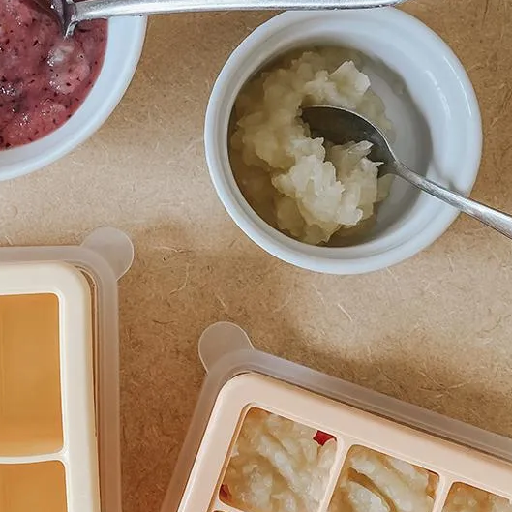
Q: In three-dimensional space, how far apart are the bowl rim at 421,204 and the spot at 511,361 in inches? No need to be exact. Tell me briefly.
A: My estimate is 3 inches.
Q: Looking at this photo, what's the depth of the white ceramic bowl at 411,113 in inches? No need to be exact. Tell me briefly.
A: It's roughly 17 inches from the lens.
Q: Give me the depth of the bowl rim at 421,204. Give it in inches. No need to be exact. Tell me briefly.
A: About 16 inches.
